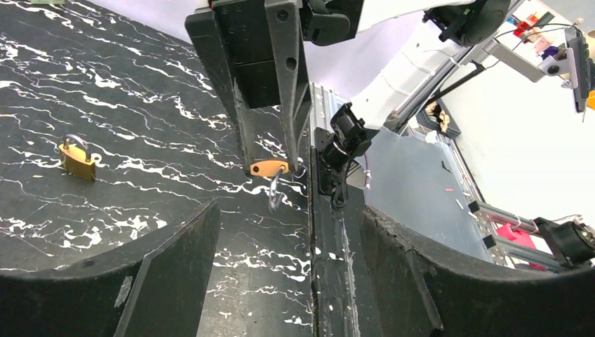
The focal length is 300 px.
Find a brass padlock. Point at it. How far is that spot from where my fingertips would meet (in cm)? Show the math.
Where the fingertips would meet: at (287, 207), depth ≈ 14.9 cm
Brass padlock: at (77, 161), depth ≈ 39.8 cm
Ahead = object depth - fingertip depth = 39.8 - 14.9 = 24.9 cm
Right of the fingertips ≈ -28.2 cm
Down from the fingertips ≈ -3.1 cm
Total distance = sqrt(ahead^2 + right^2 + down^2) = sqrt(24.9^2 + (-28.2)^2 + (-3.1)^2) = 37.7 cm
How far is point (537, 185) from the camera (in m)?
2.121
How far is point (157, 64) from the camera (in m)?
0.635
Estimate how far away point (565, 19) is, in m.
2.567
